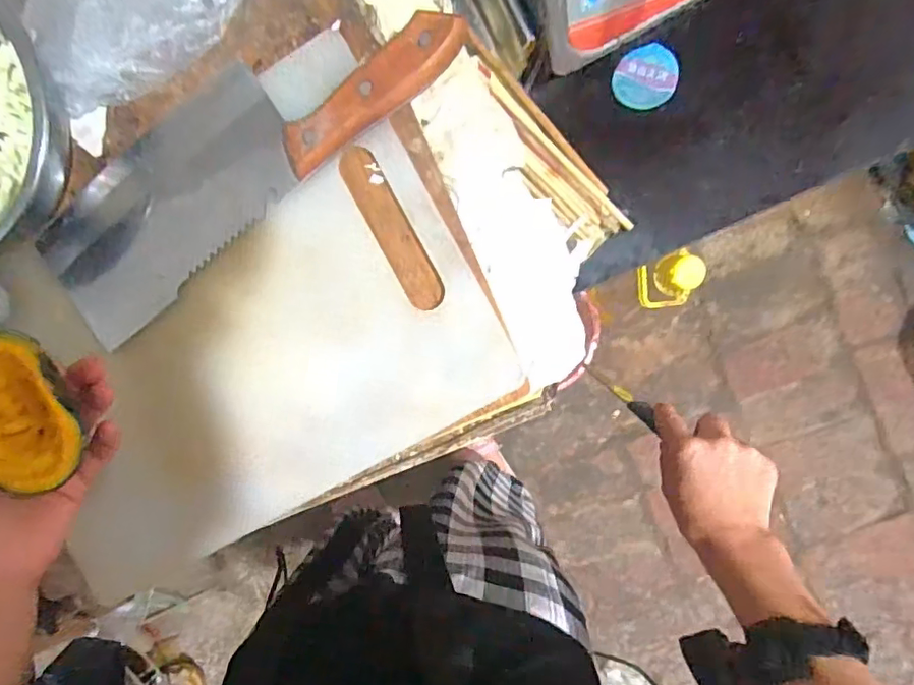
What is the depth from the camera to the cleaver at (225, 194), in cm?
36.8
